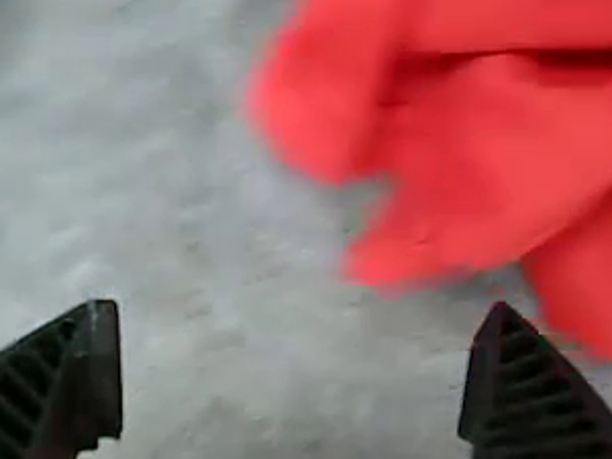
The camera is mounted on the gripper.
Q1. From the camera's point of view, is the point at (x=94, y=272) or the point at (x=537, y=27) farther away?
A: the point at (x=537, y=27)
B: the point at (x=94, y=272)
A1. B

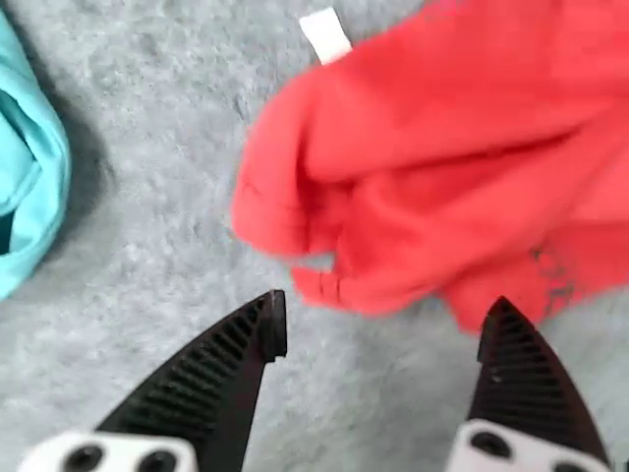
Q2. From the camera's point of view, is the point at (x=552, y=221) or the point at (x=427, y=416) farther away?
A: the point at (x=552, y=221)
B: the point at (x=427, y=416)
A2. B

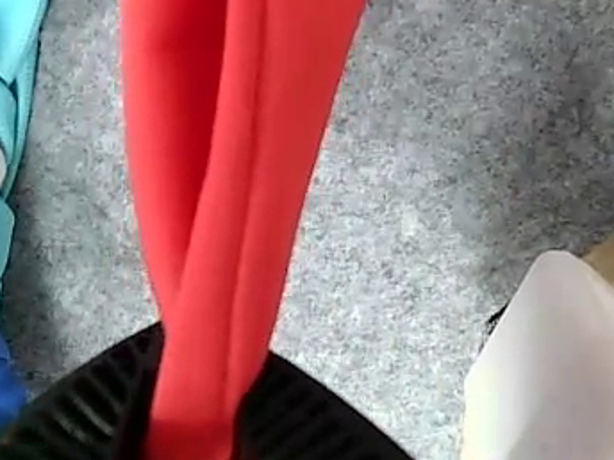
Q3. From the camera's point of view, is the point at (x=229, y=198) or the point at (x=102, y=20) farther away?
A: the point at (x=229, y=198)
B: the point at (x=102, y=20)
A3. B

